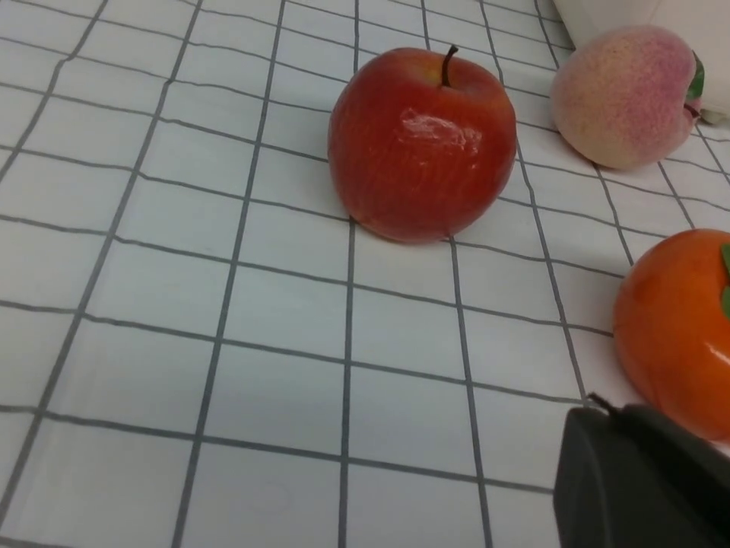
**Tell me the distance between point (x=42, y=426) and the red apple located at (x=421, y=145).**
About 6.2 in

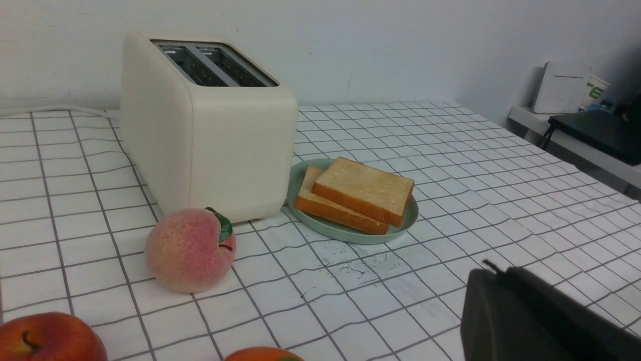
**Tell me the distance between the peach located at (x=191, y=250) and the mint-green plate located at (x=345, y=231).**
About 8.7 in

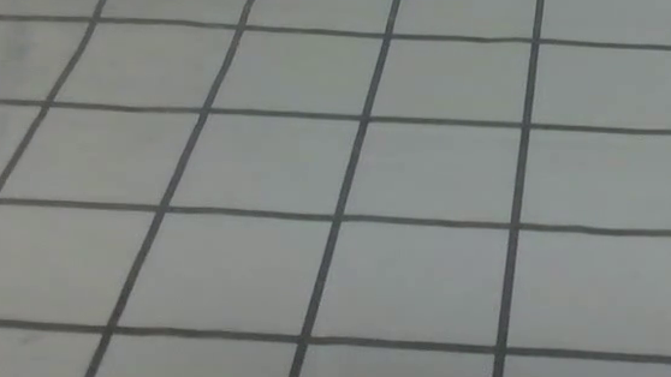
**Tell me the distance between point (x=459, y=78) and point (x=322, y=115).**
About 1.7 in

